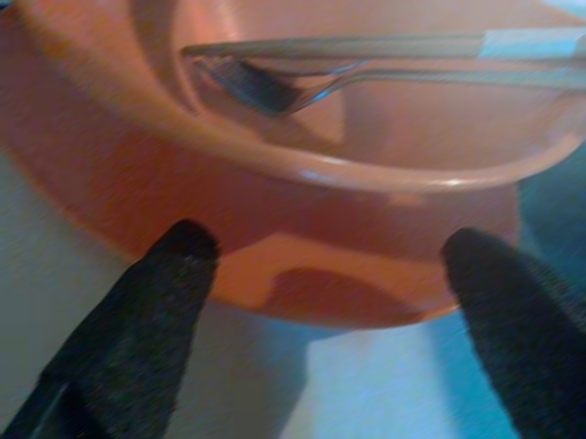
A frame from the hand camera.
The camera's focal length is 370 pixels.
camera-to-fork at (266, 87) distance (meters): 0.146
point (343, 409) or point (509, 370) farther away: point (343, 409)
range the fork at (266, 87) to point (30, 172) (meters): 0.085
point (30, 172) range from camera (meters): 0.106
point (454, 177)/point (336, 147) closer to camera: point (454, 177)
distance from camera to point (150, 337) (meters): 0.066
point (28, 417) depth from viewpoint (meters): 0.052
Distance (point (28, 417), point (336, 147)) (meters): 0.117
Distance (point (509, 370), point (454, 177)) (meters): 0.039
